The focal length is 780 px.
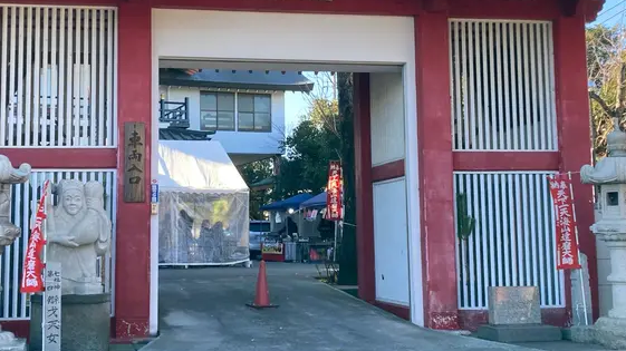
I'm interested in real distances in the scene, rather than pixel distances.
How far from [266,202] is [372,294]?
25.6 metres

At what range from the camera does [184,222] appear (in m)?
23.2

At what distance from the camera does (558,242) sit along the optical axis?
11.3m

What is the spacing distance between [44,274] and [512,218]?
702cm

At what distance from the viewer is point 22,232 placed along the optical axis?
10.4m

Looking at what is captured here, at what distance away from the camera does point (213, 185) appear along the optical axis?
23.3 meters

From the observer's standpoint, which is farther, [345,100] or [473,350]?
[345,100]

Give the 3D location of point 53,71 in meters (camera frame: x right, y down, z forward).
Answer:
(-3.69, -1.47, 10.73)

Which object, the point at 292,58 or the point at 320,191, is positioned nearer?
the point at 292,58

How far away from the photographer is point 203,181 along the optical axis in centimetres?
2337

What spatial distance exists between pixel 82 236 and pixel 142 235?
54.3 inches

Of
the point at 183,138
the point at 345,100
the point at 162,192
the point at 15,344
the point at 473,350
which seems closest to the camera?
the point at 15,344

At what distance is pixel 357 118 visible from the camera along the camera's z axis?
14539 mm

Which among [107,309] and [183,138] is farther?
[183,138]

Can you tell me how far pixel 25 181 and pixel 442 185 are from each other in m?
6.02

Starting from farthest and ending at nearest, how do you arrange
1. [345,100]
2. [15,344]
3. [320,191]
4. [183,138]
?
[320,191], [183,138], [345,100], [15,344]

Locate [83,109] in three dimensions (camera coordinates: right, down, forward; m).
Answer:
(-3.28, -0.94, 10.85)

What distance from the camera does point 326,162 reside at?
109 ft

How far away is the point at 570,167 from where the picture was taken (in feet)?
39.8

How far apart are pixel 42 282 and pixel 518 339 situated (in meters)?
6.29

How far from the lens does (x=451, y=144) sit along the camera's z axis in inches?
468

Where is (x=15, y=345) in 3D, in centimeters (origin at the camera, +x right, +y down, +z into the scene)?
(-330, 190, 845)

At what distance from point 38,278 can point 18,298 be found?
2064 millimetres
